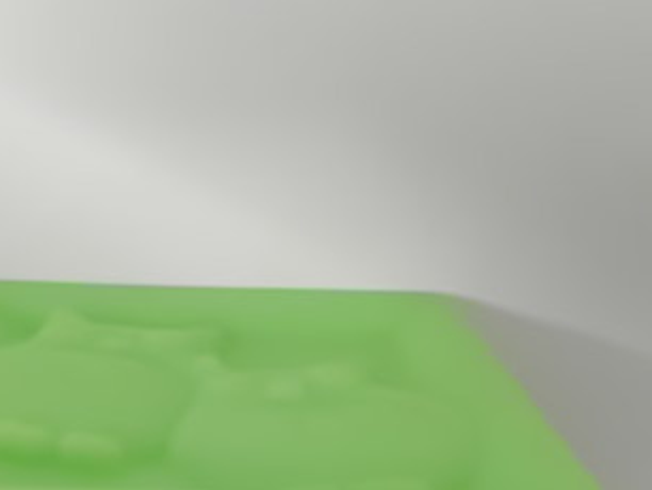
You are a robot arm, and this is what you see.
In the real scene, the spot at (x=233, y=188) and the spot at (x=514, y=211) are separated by 30 mm, point to point.
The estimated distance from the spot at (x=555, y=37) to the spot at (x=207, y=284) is 43 mm.
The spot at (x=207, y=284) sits 115 mm from the camera.
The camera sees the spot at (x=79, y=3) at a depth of 107 mm.
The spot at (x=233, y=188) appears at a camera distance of 113 mm.
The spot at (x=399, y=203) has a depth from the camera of 115 mm.
